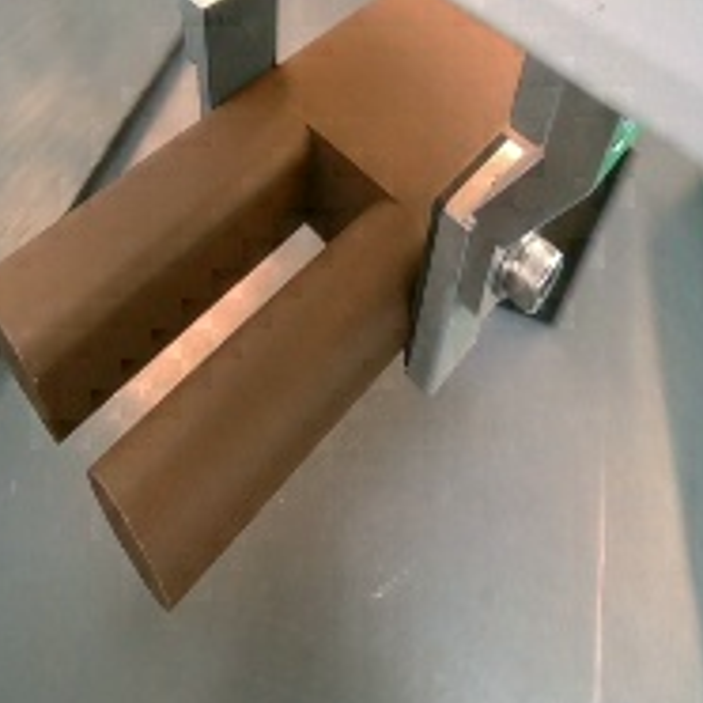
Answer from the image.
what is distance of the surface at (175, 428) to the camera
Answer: about 10.9 cm
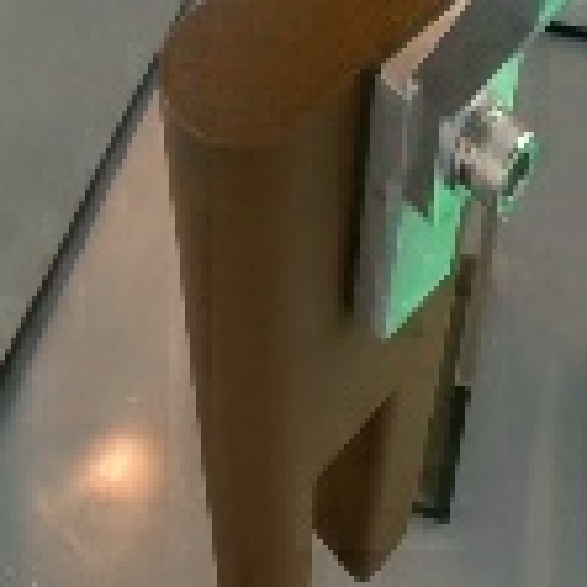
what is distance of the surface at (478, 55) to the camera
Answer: about 12.7 cm
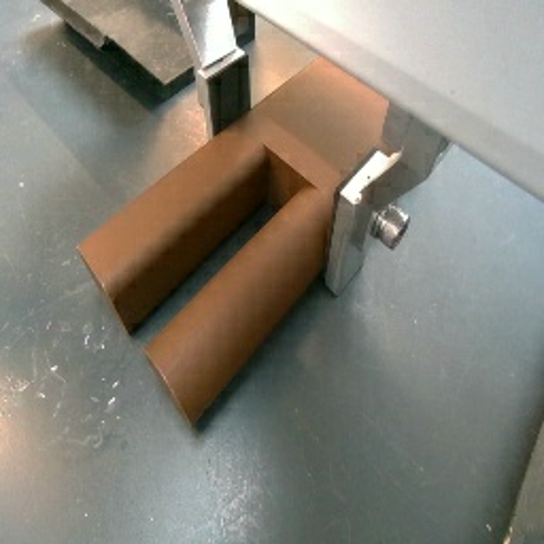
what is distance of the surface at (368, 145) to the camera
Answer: about 14.2 cm
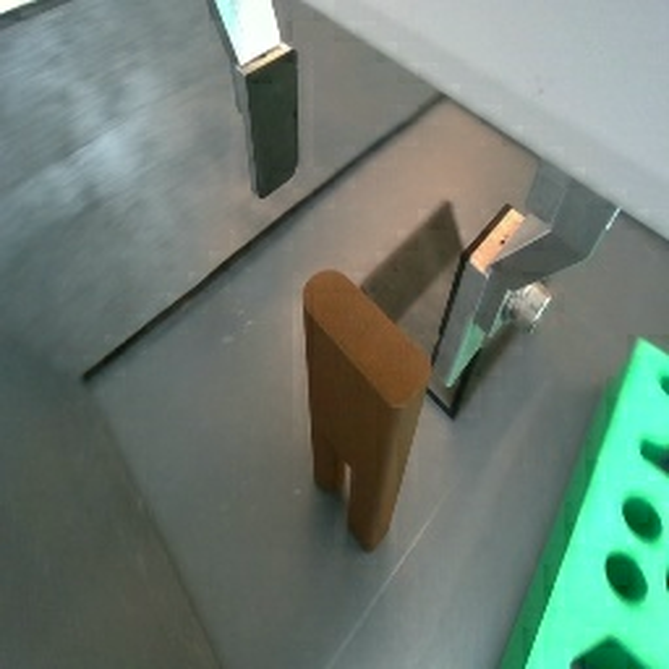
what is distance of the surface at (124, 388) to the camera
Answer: about 33.7 cm
